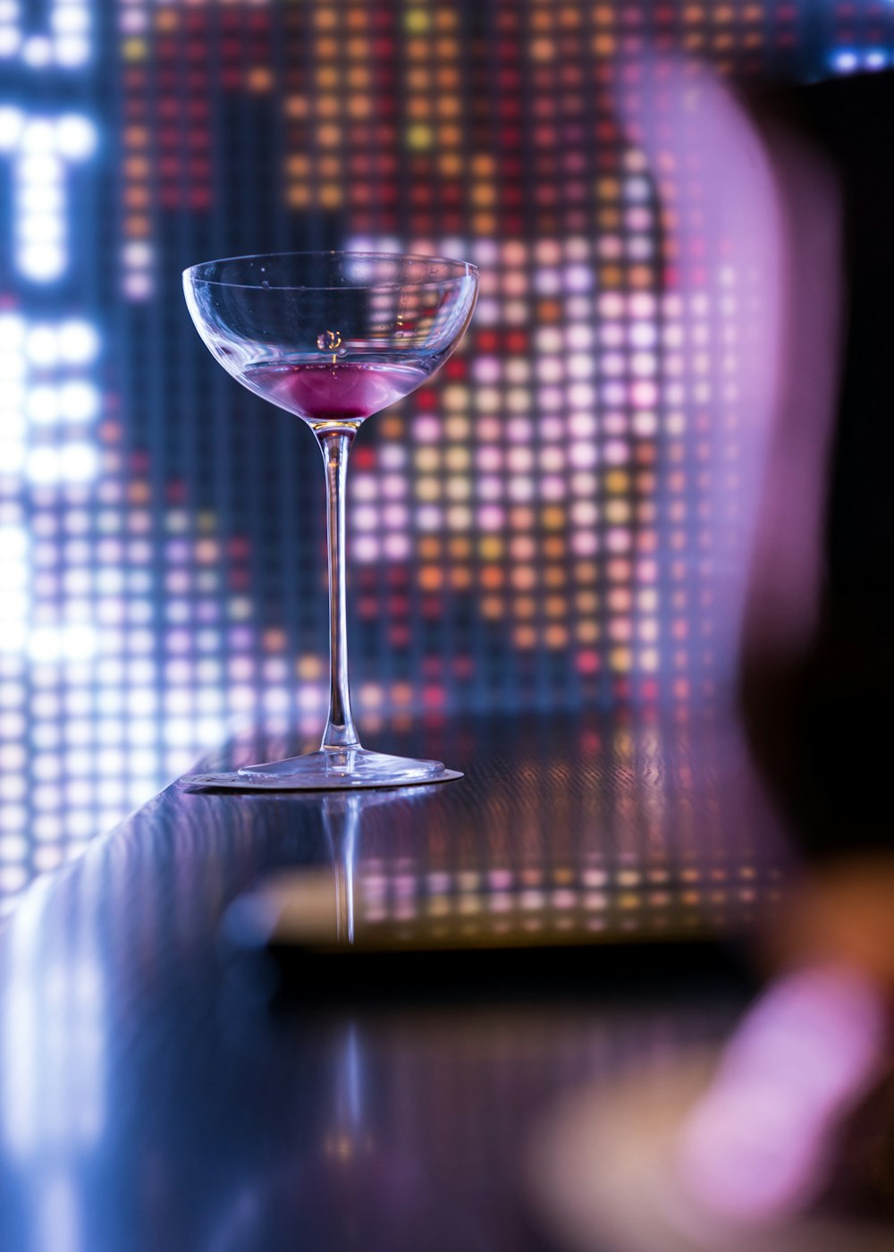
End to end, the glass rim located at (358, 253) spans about 9.7 cm.
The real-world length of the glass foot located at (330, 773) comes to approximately 8.3 cm.
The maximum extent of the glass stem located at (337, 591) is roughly 10.1 cm.
